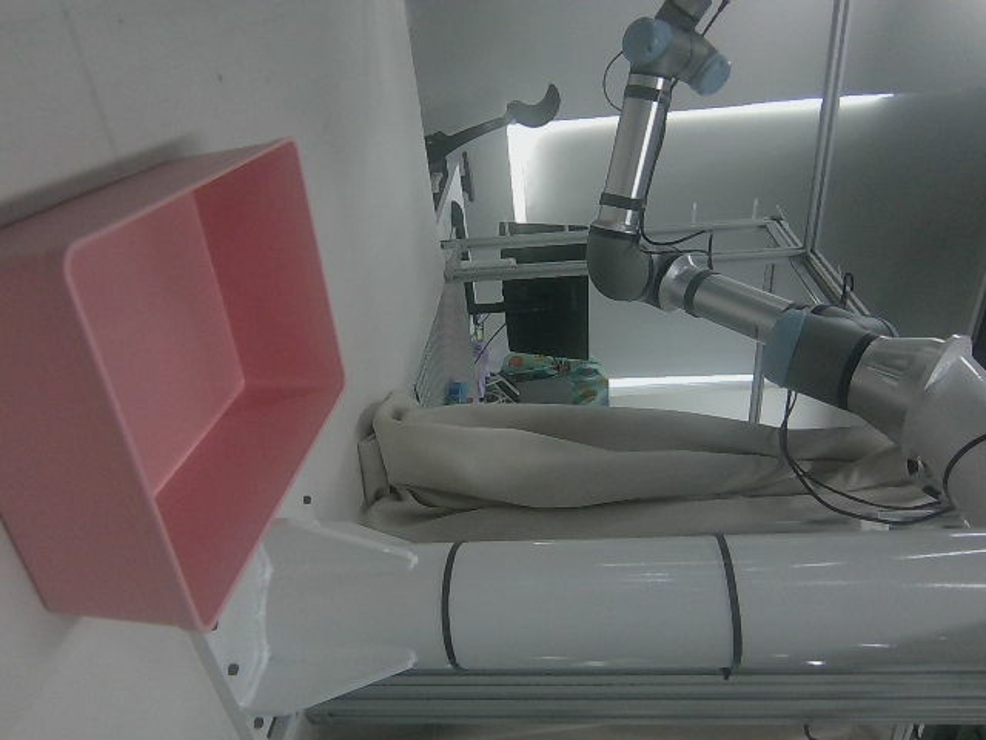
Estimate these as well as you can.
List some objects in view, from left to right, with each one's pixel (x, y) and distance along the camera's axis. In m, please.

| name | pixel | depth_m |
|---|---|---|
| pink plastic box | [170, 363] | 0.576 |
| beige cloth | [475, 470] | 1.027 |

